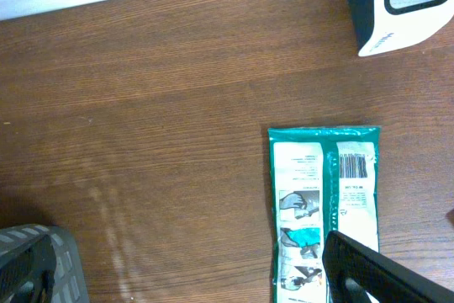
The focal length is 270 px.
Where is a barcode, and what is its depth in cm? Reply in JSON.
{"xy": [351, 160], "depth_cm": 34.7}
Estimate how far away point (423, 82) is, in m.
0.360
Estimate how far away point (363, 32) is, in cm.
33.8
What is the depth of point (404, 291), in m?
0.062
